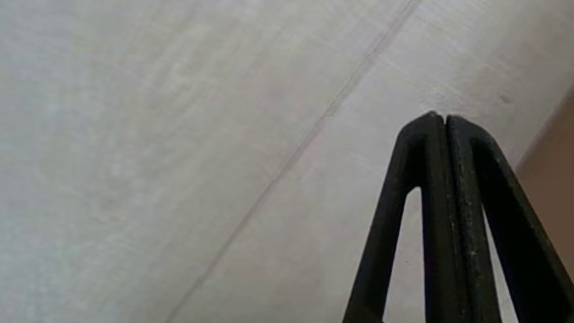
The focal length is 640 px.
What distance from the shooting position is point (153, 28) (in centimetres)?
32.0

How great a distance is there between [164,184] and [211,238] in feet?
0.166

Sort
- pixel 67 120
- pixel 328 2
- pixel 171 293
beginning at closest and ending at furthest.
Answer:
pixel 328 2
pixel 67 120
pixel 171 293

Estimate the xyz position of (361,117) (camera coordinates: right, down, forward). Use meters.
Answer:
(0.040, -0.024, 0.341)

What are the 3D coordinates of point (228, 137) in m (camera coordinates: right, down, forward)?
(-0.031, -0.013, 0.359)

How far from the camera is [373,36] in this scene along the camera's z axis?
0.309 metres

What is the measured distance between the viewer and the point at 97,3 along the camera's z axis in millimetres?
314

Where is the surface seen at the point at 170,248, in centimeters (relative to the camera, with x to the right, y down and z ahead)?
(-7.2, 5.5, 42.4)

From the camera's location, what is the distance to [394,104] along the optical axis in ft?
1.095

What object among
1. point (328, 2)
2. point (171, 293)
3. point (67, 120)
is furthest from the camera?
point (171, 293)

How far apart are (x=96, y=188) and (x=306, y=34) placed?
0.164 meters

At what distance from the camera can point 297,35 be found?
0.313 m

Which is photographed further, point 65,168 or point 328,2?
point 65,168

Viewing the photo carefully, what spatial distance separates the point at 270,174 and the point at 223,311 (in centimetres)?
13.8

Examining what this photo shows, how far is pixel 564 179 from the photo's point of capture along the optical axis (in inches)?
11.94

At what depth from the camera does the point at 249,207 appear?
0.393m

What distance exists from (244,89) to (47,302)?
0.237 meters

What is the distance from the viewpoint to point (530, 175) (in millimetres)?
337

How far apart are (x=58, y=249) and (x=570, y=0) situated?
341mm

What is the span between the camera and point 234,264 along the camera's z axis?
42.9 cm

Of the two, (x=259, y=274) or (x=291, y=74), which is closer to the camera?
(x=291, y=74)

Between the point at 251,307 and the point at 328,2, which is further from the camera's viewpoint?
the point at 251,307

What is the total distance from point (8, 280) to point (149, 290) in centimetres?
9.2
